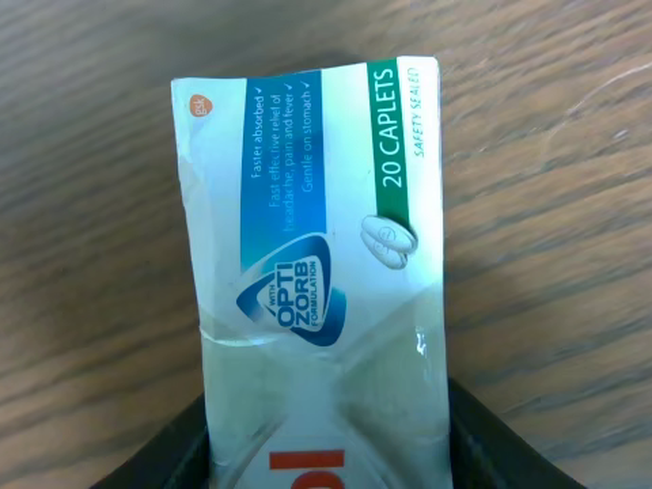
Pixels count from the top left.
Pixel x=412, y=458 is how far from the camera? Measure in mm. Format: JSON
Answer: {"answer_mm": 72}
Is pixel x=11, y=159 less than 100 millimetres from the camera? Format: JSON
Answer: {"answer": false}
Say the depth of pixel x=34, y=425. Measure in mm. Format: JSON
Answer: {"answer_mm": 118}
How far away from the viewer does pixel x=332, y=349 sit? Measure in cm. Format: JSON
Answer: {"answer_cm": 7.3}
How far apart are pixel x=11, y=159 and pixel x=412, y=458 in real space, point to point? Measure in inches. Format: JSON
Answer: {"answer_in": 5.6}
